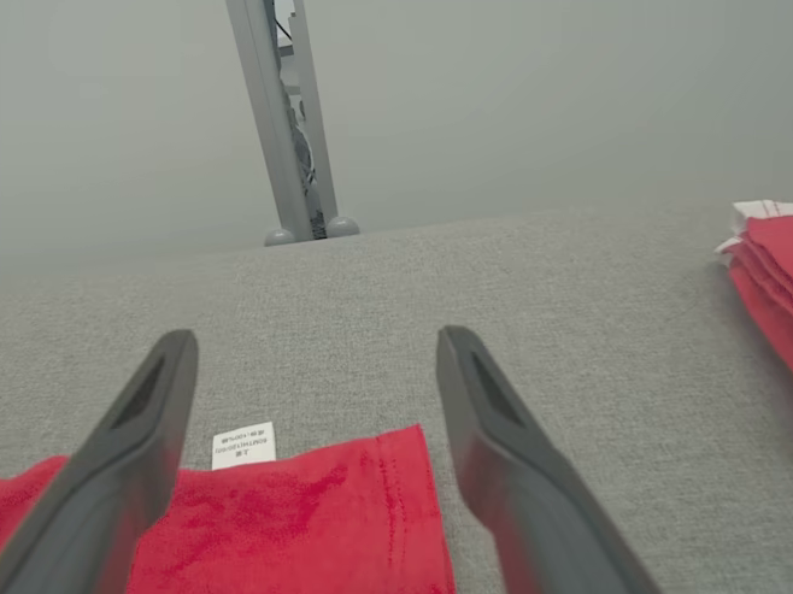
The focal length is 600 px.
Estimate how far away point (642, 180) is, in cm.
64.6
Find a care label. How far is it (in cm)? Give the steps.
Location: (242, 446)
Edge pixels: (212, 450), (274, 440)
Size in pixels = √((274 - 212)² + (450 - 440)²) = 63 px
True size ≈ 2.6 cm
Distance = focal length · true size / size in pixels = 600 · 2.6 / 63 = 24.8 cm
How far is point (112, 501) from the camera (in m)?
0.074
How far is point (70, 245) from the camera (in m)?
0.729
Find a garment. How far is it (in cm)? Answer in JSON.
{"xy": [291, 584], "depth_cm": 18.5}
